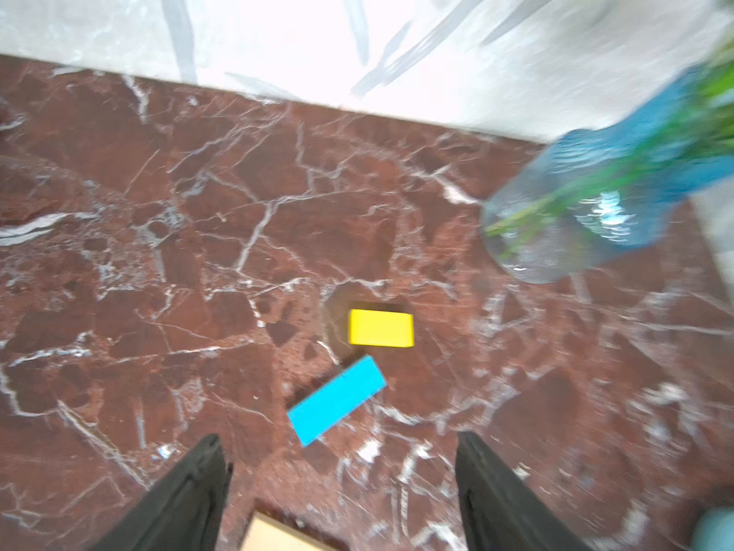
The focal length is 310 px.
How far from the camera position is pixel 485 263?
0.39 metres

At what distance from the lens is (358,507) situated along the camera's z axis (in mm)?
269

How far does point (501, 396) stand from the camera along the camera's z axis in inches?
13.40

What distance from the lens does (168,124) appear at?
1.045 ft

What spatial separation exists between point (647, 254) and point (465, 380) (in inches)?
13.69

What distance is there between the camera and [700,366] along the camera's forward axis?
0.44 meters

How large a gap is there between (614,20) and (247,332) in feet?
1.66

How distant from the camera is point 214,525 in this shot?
3.23 inches

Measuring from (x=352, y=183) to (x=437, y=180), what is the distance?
0.11m

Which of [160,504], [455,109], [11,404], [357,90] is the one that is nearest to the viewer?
[160,504]

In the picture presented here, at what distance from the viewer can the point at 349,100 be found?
15.77 inches

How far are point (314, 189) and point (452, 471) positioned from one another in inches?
11.98

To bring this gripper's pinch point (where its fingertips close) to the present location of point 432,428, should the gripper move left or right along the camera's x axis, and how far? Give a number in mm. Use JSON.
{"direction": "right", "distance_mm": 71}

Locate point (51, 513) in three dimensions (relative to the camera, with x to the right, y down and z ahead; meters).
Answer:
(-0.232, 0.164, 0.205)

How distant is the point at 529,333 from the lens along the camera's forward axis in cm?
37.4

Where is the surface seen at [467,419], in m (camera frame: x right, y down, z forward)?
(0.099, 0.135, 0.321)

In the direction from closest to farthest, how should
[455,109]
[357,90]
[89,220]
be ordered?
[89,220], [357,90], [455,109]

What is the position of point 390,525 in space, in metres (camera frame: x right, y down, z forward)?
(0.019, 0.204, 0.272)

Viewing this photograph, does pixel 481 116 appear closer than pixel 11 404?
No

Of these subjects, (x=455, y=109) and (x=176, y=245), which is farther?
(x=455, y=109)

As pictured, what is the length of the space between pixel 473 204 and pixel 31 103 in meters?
0.50

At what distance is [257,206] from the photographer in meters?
0.32

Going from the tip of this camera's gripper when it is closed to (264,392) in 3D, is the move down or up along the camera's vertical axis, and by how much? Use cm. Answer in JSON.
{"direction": "down", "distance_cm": 4.9}

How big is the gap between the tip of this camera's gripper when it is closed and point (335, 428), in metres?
0.20

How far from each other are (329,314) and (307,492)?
0.480 ft

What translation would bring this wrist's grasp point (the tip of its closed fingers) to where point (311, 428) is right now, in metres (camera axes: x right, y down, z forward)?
(-0.040, 0.073, 0.168)
